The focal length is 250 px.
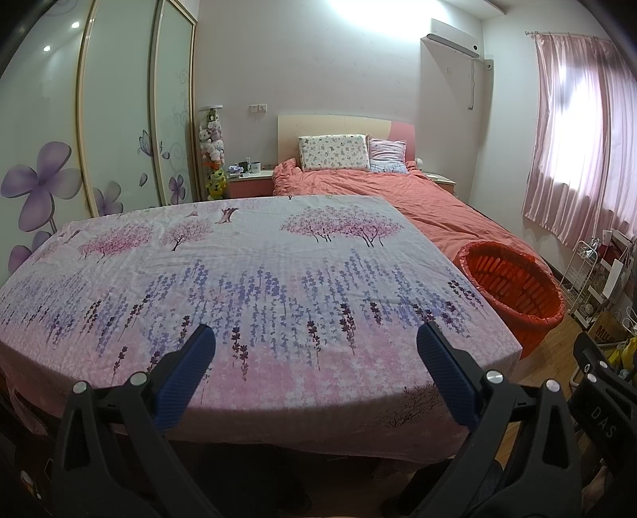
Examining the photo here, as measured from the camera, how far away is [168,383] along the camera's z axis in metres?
0.06

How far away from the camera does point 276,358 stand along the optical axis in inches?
8.51

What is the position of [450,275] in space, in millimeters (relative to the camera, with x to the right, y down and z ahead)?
(203, 22, 336)

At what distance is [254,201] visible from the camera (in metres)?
0.61

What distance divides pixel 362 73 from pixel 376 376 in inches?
101.41

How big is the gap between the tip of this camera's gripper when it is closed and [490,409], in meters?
0.10

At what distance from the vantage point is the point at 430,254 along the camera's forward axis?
0.39m

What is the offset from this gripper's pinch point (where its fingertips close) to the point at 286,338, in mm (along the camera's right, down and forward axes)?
(-32, 44, 109)

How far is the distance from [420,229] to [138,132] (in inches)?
67.35

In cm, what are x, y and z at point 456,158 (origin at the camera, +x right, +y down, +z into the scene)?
(168.0, -123.2, 243.8)

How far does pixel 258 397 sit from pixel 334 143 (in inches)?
86.62

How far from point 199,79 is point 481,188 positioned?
134.13 inches

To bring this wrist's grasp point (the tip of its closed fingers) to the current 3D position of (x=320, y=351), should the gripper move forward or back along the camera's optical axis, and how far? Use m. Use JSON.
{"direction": "forward", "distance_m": 0.096}

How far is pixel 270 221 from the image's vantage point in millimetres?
497

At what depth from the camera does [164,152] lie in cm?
138.7

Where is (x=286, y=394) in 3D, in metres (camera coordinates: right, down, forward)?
(-0.027, 0.113, 0.183)

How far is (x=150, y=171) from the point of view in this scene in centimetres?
127.0

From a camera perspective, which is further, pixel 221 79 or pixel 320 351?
pixel 221 79

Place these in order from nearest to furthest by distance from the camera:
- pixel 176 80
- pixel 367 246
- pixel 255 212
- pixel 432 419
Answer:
pixel 432 419, pixel 367 246, pixel 255 212, pixel 176 80

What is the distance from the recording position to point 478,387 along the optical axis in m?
0.06

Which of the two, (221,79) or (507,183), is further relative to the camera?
(507,183)

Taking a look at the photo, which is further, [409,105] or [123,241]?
[409,105]

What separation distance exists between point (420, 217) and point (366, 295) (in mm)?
1091

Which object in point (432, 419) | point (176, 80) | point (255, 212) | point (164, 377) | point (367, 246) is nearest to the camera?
point (164, 377)

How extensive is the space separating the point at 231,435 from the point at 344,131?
7.831ft

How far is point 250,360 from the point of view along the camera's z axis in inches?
8.33

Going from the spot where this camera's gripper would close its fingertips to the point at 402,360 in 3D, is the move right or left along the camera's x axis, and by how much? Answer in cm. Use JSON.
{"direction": "right", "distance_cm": 8.3}
